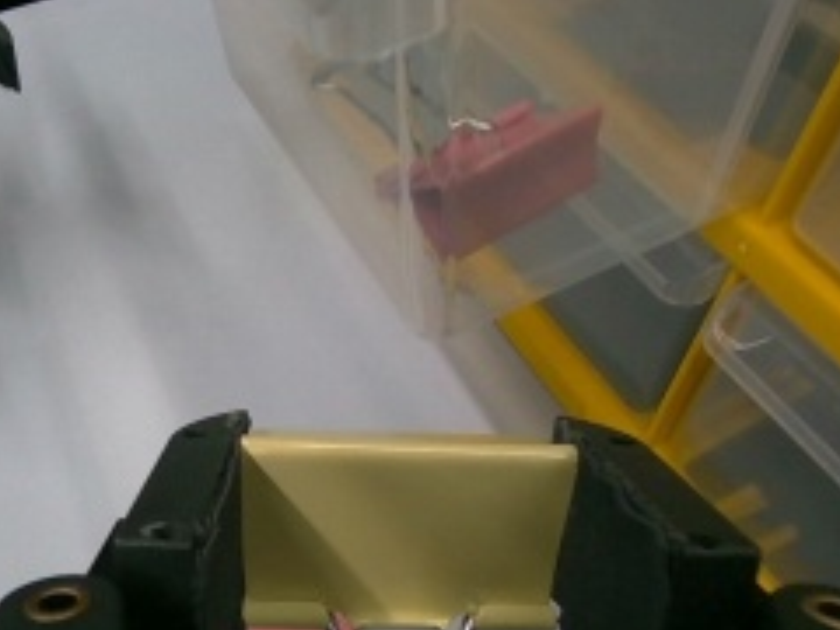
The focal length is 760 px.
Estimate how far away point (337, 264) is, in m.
0.33
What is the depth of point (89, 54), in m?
0.44
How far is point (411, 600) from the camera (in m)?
0.08
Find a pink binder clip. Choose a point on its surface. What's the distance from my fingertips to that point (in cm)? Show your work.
Where the fingertips would meet: pixel (384, 461), depth ≈ 11.2 cm
Pink binder clip: pixel (512, 162), depth ≈ 12.4 cm
Forward = object depth - fingertip depth = 12.4 - 11.2 = 1.2 cm
Right of the fingertips ≈ 2.2 cm
Down from the fingertips ≈ -4.8 cm
Total distance = √(forward² + right² + down²) = √(1.2² + 2.2² + (-4.8)²) = 5.4 cm
